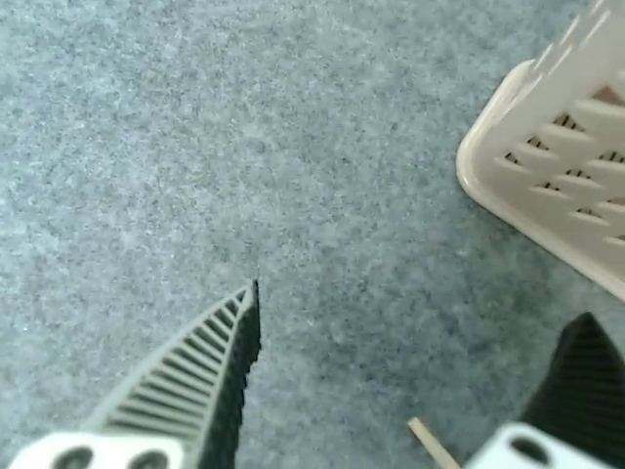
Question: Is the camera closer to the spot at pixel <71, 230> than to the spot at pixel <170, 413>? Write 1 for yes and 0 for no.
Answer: 0

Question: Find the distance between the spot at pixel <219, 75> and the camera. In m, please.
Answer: 0.177

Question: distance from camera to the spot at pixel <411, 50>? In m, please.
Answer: 0.181

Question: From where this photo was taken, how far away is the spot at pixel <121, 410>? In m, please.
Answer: 0.082

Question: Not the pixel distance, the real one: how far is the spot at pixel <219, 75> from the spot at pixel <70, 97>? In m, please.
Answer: 0.058

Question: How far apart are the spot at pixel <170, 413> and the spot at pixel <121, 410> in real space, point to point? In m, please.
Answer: 0.009

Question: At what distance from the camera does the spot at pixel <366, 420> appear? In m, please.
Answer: 0.160

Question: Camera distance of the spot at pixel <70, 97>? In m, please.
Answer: 0.173

